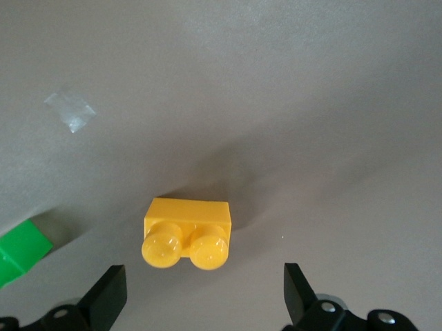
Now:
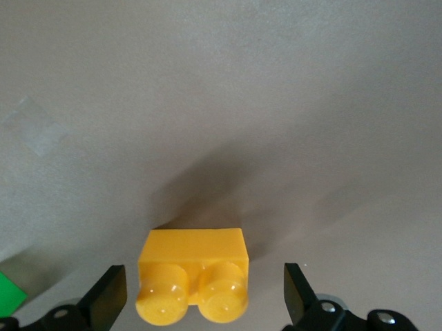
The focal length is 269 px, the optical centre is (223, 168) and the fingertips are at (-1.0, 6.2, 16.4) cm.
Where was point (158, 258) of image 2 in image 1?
[160, 218]
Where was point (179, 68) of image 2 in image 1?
[191, 68]
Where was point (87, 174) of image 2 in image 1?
[109, 149]
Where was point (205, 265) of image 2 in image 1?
[197, 225]
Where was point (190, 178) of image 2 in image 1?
[192, 158]
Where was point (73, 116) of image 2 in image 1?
[102, 101]
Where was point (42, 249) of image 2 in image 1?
[68, 208]
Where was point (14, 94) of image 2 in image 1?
[56, 80]
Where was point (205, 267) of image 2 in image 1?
[196, 227]
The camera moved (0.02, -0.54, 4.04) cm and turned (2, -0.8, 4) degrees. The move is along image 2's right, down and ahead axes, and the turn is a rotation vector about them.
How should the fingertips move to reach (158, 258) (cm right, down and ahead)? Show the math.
In image 1: (160, 218)
Lens distortion: small
With the camera's turn undone = (160, 218) rotated by (-2, 0.8, -4) degrees = (167, 232)
Parallax in y = 232 − 258 = -26 px
Pixels from centre = 232 − 168 = 64 px
Depth = (focal length × move down − pixels from centre × move ahead) ÷ parallax = (269 × (-0.54) − 64 × 4.04) ÷ (-26) = (-145.26 − 258.56) ÷ (-26) = -403.82 ÷ (-26) = 15.5 cm
Right of the camera = (x − centre x) × depth ÷ focal length = (158 − 223) × 15.5 ÷ 269 = -3.7 cm
Down from the camera = (y − centre y) × depth ÷ focal length = (258 − 168) × 15.5 ÷ 269 = 5.2 cm
Offset = (right, down, depth) − fingertips = (-3.7, 5.2, 15.5) − (-1.0, 6.2, 16.4) = (-2.7, -1.0, -0.9) cm
Would the fingertips close on that exact spot? maybe
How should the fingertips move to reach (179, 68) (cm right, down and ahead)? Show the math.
In image 1: (191, 68)
Lens distortion: small
With the camera's turn undone = (191, 68) rotated by (-2, 0.8, -4) degrees = (189, 81)
Parallax in y = 81 − 68 = 13 px
Pixels from centre = 81 − 168 = -87 px
Depth = (focal length × move down − pixels from centre × move ahead) ÷ parallax = (269 × (-0.54) − (-87) × 4.04) ÷ 13 = (-145.26 − (-351.48)) ÷ 13 = 206.22 ÷ 13 = 15.9 cm
Right of the camera = (x − centre x) × depth ÷ focal length = (179 − 223) × 15.9 ÷ 269 = -2.6 cm
Down from the camera = (y − centre y) × depth ÷ focal length = (68 − 168) × 15.9 ÷ 269 = -5.9 cm
Offset = (right, down, depth) − fingertips = (-2.6, -5.9, 15.9) − (-1.0, 6.2, 16.4) = (-1.6, -12.1, -0.5) cm
Would the fingertips close on that exact spot? no
